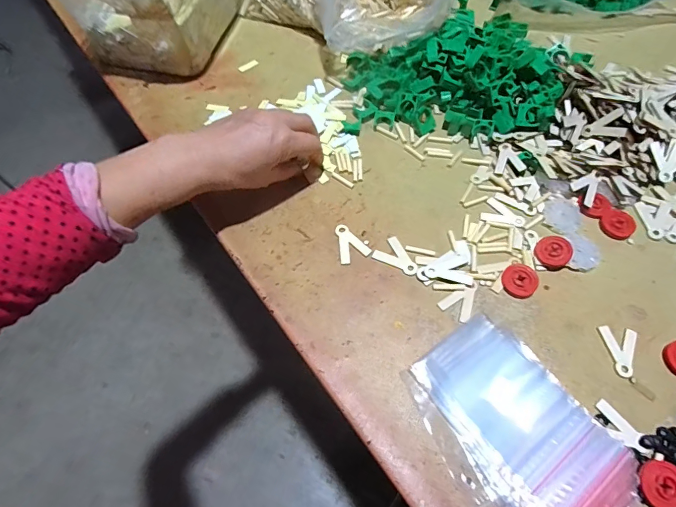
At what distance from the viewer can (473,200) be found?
0.42m

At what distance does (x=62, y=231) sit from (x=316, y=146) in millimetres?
230

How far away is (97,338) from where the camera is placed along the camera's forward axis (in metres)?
1.07

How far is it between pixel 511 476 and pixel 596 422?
8.2cm

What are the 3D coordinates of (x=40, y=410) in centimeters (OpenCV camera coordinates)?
(-70.2, 37.4, 98.7)

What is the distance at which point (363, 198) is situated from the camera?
0.43 metres

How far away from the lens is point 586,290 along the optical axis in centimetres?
37.1

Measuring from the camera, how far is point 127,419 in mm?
1013

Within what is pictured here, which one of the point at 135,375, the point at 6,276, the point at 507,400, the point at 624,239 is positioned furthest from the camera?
the point at 135,375

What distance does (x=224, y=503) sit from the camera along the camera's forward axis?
91.5 cm

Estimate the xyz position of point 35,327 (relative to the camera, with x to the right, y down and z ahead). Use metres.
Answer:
(-0.770, 0.190, 1.063)

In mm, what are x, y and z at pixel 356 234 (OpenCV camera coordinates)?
(20, -20, 410)

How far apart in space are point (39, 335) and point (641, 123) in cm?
130.5

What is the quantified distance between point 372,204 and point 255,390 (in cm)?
76.2

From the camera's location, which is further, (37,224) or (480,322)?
(480,322)

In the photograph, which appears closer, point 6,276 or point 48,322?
point 6,276

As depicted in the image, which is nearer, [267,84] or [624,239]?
[624,239]

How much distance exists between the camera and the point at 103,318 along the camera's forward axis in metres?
1.09

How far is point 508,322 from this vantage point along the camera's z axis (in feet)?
1.18

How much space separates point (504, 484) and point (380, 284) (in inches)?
7.33

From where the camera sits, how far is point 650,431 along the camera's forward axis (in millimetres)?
306

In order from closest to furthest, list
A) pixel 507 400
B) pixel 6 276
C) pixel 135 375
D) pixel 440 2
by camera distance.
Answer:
pixel 6 276 → pixel 507 400 → pixel 440 2 → pixel 135 375

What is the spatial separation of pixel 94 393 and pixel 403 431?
982 millimetres
